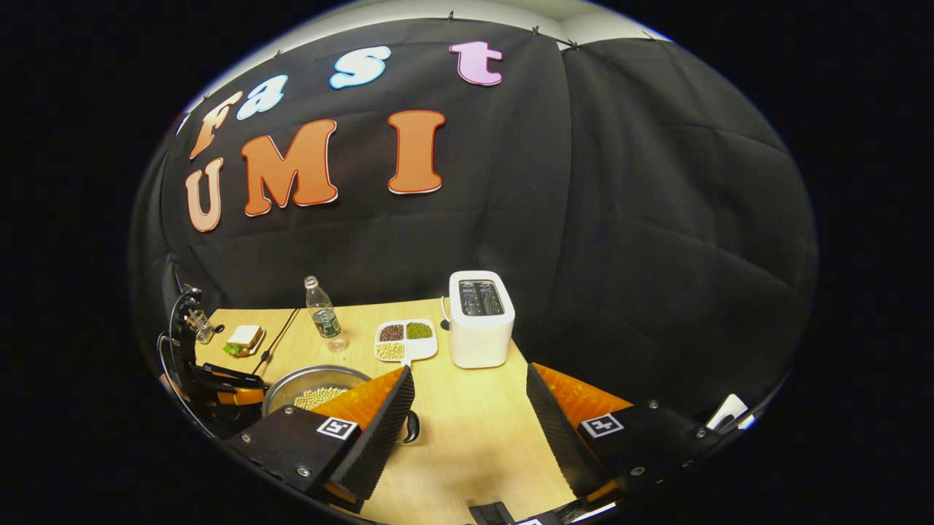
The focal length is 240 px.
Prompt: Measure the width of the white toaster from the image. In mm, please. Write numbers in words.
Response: one hundred six millimetres

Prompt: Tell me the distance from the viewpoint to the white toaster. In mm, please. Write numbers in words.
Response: four hundred thirty-eight millimetres

